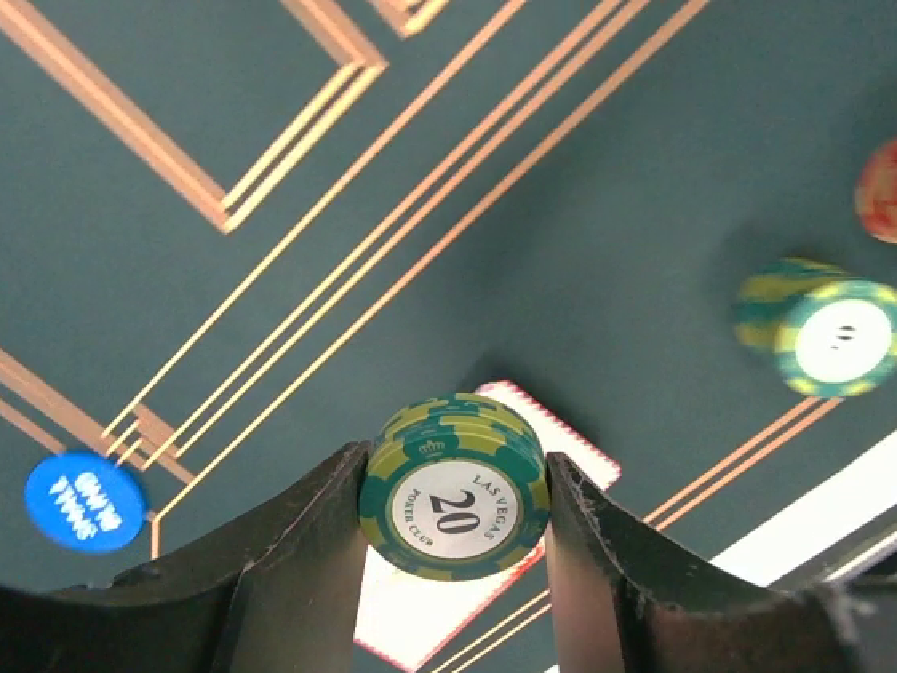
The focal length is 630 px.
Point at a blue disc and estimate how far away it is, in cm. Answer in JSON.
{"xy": [85, 502], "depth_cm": 26.5}
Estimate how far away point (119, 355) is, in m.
0.244
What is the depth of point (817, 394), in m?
0.205
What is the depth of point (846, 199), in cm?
22.8
